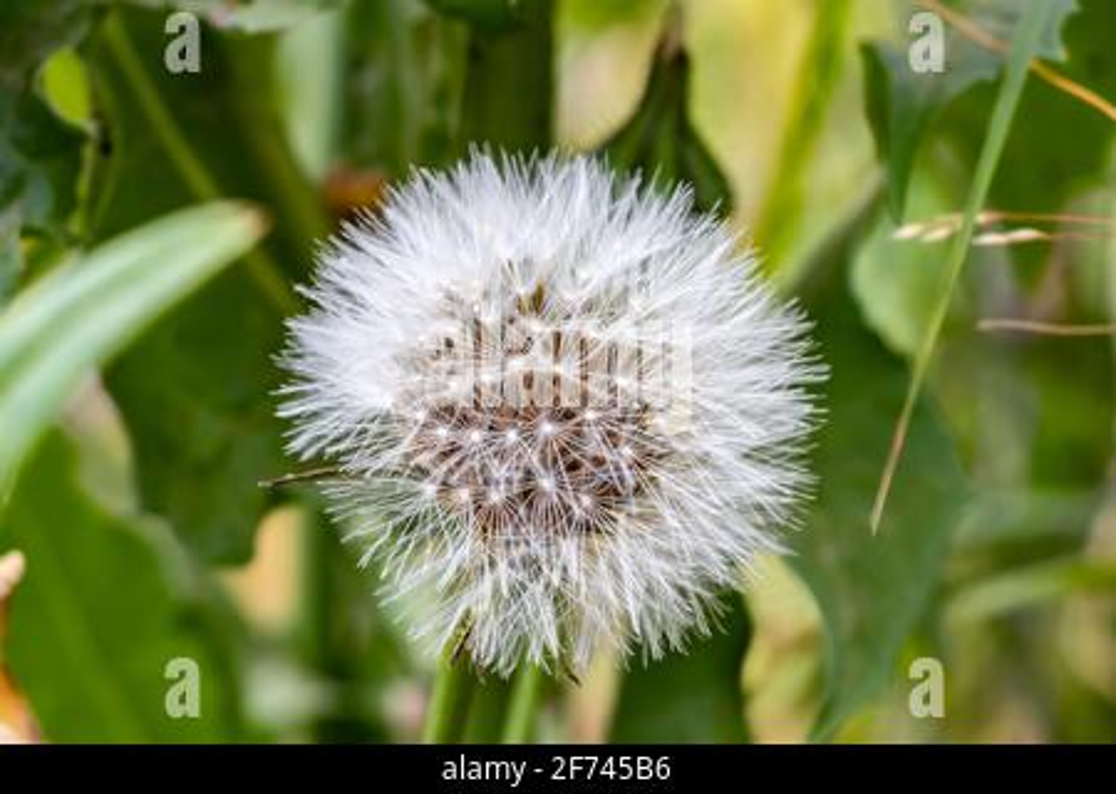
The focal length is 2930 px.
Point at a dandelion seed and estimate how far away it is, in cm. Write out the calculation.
Position in the image: (554, 408)
Endpoints: (345, 229), (747, 566)
Apparent span = √((747 - 345)² + (566 - 229)²) = 525 px
True span ≈ 4.3 cm
Distance = focal length · true span / apparent span = 2930 · 4.3 / 525 = 24.0 cm
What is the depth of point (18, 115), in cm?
27.1
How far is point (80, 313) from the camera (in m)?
0.26
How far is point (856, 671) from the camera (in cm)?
27.7
